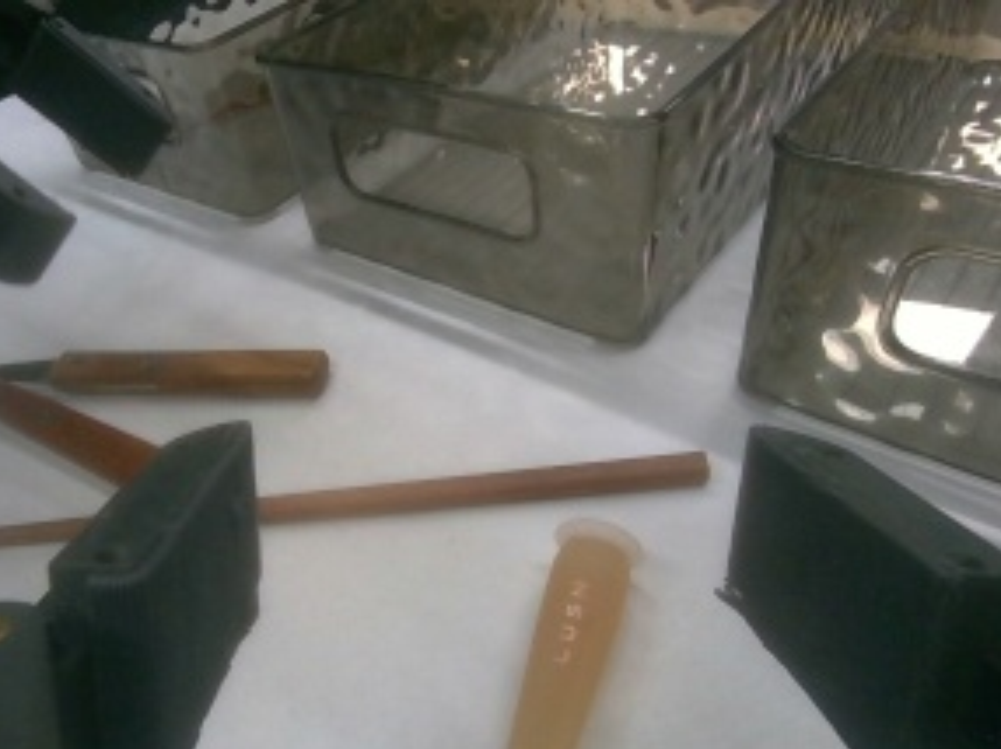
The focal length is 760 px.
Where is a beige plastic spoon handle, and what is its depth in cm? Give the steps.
Position in the image: (582, 600)
Edges: (526, 677), (594, 696)
Size in the image = sqrt((594 - 526)^2 + (696 - 677)^2) = 71 px
Physical size: about 1.5 cm
Depth = focal length * physical size / size in the image = 760 * 1.5 / 71 = 16.1 cm
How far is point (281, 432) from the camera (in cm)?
24.2
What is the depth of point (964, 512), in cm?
18.6
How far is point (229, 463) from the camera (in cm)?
8.9
